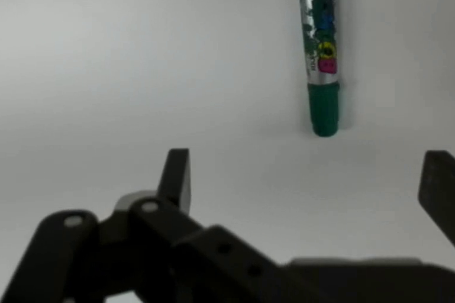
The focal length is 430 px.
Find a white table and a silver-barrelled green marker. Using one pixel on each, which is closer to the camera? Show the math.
White table: pixel (94, 58), depth ≈ 30.7 cm
Silver-barrelled green marker: pixel (318, 18), depth ≈ 23.0 cm
Depths: 23.0 < 30.7
Closer to the camera: silver-barrelled green marker
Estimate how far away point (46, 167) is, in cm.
36.4
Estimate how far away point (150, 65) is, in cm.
29.3
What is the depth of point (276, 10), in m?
0.250
